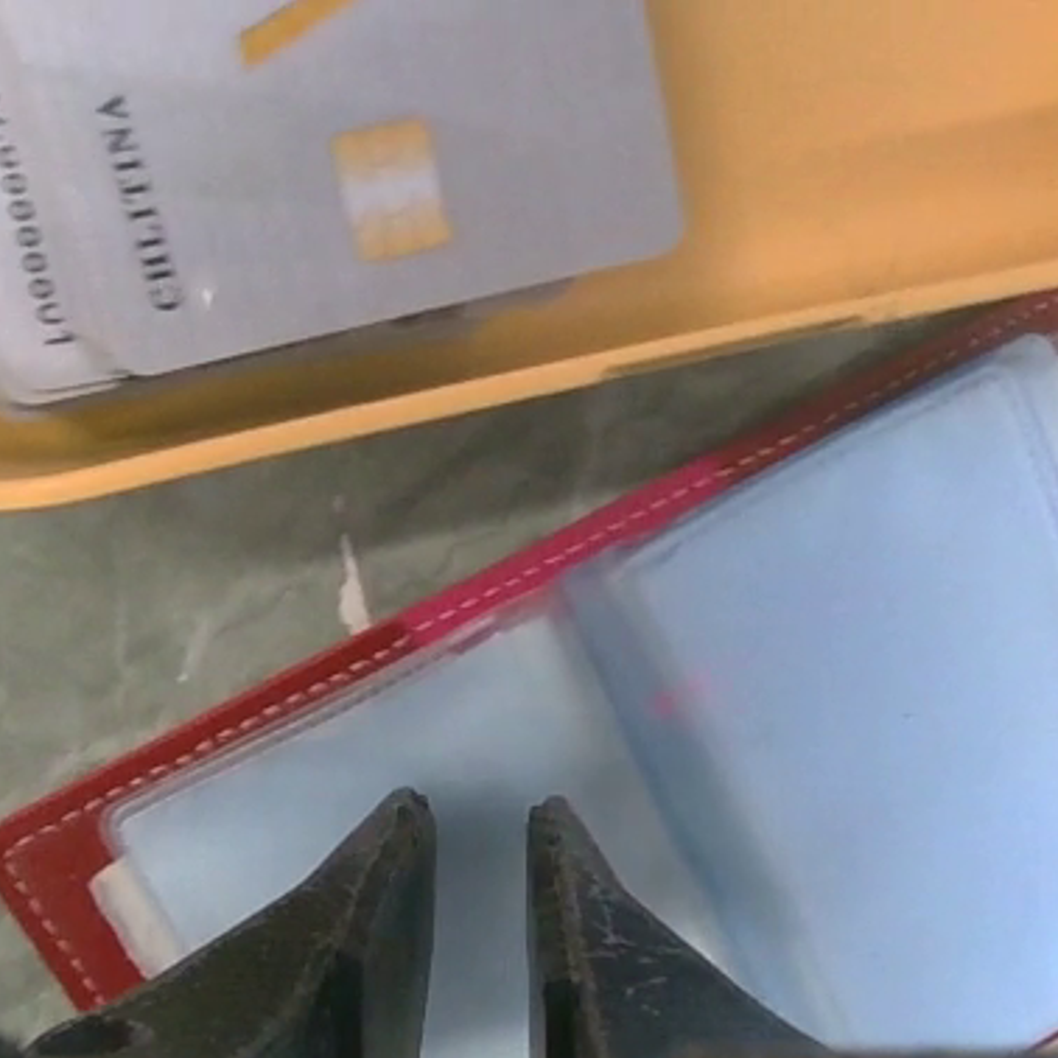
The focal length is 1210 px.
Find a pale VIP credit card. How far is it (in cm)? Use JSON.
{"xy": [328, 163], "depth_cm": 10.6}
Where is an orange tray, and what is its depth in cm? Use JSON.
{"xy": [947, 149], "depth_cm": 14.7}
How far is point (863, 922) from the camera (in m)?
0.16
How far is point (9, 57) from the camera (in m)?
0.10
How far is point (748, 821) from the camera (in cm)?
15.7
